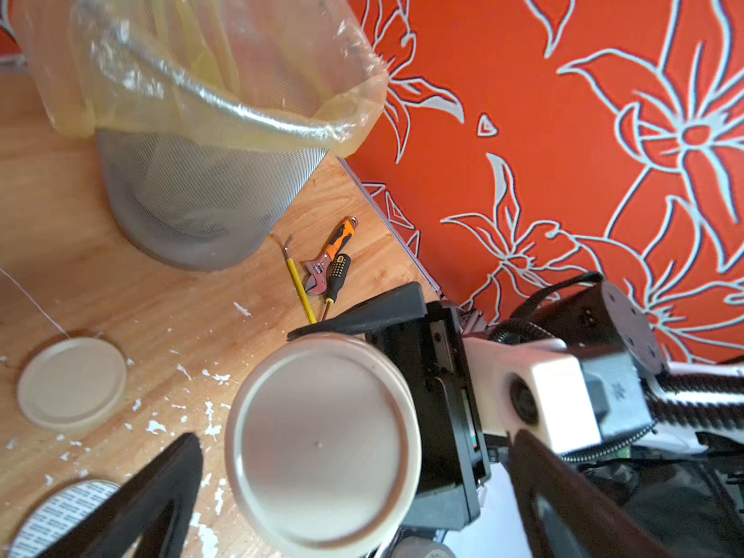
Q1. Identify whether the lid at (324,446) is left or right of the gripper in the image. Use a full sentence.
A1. With respect to the fingers, the lid at (324,446) is located on the left.

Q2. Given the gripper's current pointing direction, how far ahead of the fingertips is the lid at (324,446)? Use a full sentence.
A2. The approach depth from the fingertips to the lid at (324,446) is about 1.3 cm.

